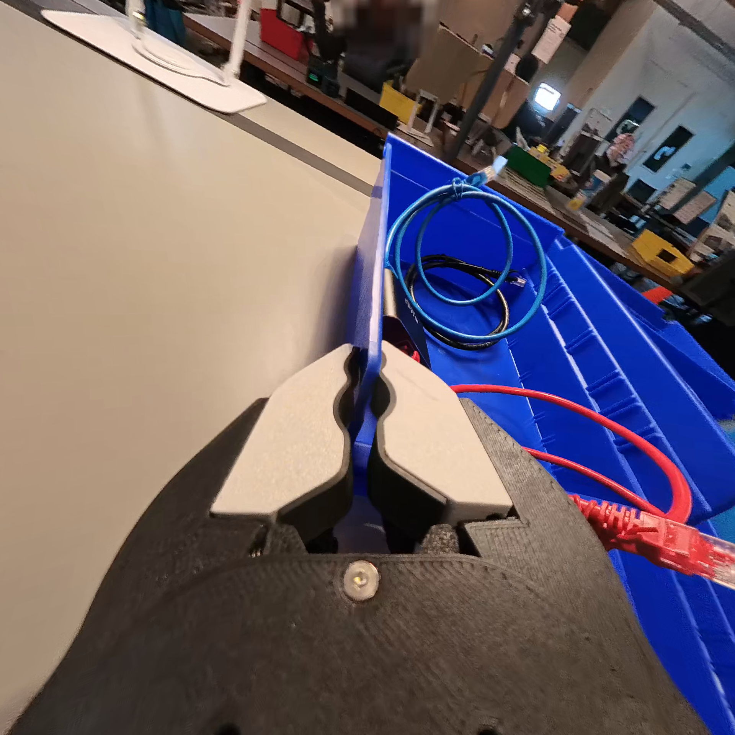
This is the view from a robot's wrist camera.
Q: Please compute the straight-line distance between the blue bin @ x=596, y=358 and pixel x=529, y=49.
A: 350.1cm.
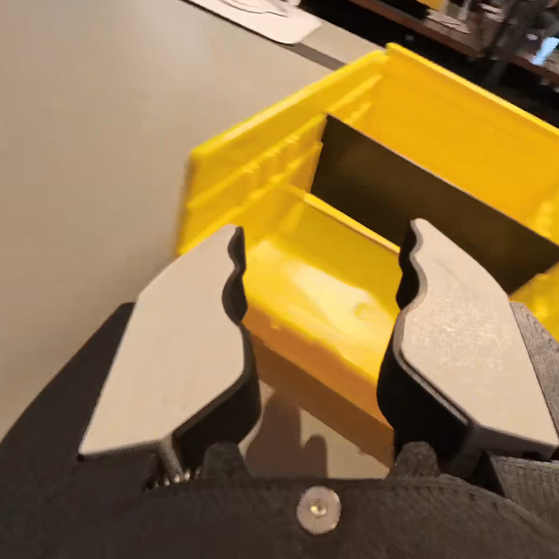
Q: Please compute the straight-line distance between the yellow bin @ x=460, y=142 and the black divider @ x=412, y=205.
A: 12.2cm.
